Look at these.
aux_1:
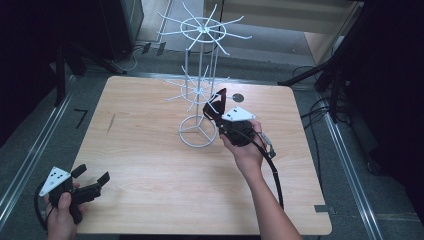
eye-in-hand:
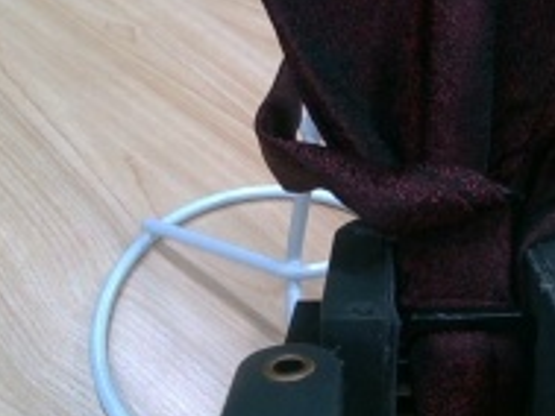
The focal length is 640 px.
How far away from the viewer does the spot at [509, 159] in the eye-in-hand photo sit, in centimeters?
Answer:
8.9 centimeters
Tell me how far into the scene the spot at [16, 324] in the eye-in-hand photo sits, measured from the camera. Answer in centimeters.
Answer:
24.2 centimeters
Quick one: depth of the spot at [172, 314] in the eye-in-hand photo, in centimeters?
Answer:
24.6 centimeters
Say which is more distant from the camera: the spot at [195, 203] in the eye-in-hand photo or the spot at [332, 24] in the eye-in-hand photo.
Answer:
the spot at [195, 203] in the eye-in-hand photo
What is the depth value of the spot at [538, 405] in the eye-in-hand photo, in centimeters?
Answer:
8.2 centimeters
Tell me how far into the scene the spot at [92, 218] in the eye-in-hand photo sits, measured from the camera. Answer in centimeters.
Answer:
27.5 centimeters
